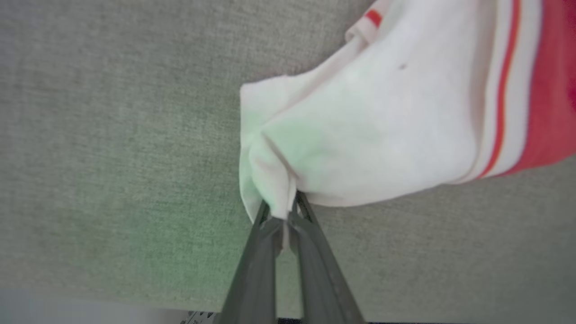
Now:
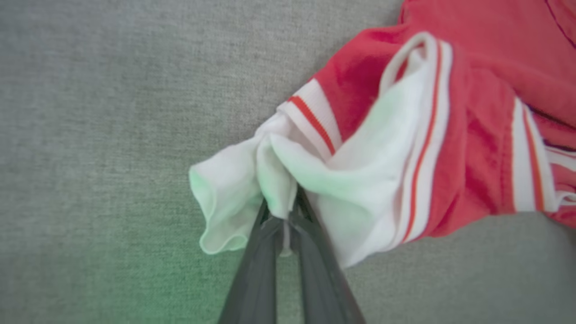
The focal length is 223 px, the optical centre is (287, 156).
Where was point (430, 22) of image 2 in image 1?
out of view
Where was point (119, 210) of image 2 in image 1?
[242, 51]
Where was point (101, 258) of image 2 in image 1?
[216, 100]
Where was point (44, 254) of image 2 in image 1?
[158, 87]
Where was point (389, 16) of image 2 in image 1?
out of view
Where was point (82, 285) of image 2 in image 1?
[192, 126]
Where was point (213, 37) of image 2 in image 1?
out of view
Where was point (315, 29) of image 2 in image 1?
out of view
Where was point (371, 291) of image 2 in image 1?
[474, 199]
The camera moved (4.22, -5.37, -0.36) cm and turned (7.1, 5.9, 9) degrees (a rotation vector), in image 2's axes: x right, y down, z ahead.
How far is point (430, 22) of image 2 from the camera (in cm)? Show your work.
In image 1: out of view, so can't triangulate
Estimated depth ≈ 13.1 cm
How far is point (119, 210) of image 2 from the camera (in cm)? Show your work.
In image 1: (242, 51)
Lens distortion: small
Corrected for the turn = (242, 51) rotated by (-7.1, -5.9, -9) degrees = (207, 90)
Shift in y = 90 − 210 = -120 px
Pixels from centre = 90 − 156 = -66 px
Depth = (focal length × move down − pixels from centre × move ahead) / shift = (223 × (-5.37) − (-66) × (-0.36)) / (-120) = (-1197.51 − 23.76) / (-120) = -1221.27 / (-120) = 10.2 cm
